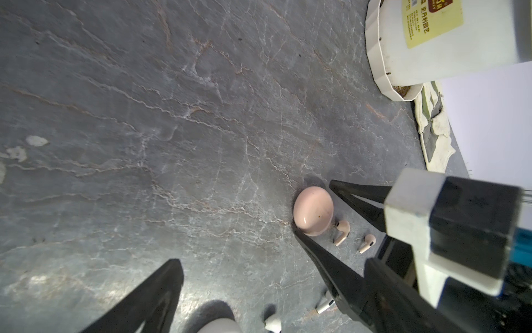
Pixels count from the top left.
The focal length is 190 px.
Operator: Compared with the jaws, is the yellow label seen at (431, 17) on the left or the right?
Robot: right
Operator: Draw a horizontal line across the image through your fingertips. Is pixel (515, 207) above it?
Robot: yes
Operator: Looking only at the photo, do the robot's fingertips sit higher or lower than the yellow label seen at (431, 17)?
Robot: lower
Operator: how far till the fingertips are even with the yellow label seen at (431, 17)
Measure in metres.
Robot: 0.183
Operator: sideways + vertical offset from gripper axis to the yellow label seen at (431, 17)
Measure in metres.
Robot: right: 0.179 / up: 0.130
